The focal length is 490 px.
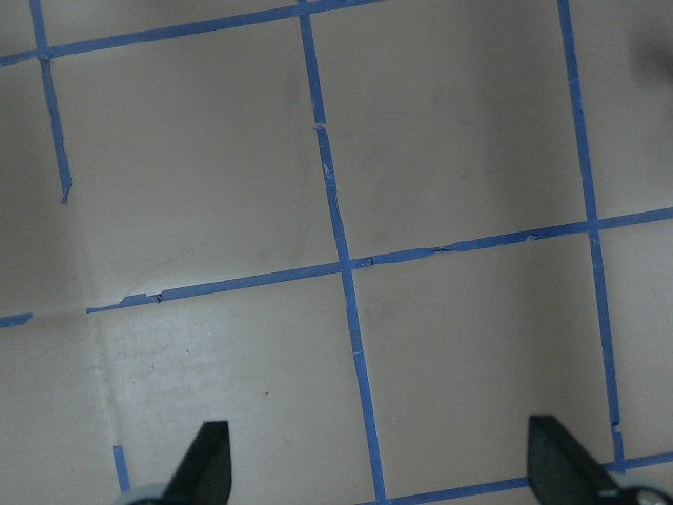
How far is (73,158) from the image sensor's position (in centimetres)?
45.6

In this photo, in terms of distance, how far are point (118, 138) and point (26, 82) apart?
9.8 cm

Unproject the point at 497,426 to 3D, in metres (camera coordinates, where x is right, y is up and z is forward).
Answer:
(0.156, -0.170, 0.479)

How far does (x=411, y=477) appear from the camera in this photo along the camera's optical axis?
0.482 metres

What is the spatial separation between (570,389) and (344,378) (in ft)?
0.724

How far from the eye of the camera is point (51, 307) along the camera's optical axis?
467 mm

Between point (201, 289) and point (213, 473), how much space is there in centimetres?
35.2

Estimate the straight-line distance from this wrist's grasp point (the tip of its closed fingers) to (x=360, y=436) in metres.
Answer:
0.341

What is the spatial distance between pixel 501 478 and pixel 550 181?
293 millimetres

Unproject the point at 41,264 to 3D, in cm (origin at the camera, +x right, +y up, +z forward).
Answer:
(-28.2, -1.1, 46.3)

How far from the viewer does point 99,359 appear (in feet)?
1.544

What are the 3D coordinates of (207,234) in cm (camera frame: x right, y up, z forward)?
(-12.4, 1.7, 46.2)

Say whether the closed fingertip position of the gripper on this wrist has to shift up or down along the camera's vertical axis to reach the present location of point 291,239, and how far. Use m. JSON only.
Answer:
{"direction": "up", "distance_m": 0.070}

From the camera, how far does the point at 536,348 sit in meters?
0.473

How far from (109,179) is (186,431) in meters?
0.253

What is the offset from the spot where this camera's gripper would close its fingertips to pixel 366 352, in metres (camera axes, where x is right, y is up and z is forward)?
(0.015, -0.039, 0.312)

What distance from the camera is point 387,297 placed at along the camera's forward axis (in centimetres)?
46.8

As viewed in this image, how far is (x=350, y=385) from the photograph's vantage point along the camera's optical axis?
1.557ft

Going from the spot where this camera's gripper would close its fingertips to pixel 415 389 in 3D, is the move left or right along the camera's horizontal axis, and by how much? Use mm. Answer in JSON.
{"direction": "right", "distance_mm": 63}

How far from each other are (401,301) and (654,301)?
245 millimetres

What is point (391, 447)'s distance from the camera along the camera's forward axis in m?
0.480

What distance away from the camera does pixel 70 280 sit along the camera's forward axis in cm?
46.5
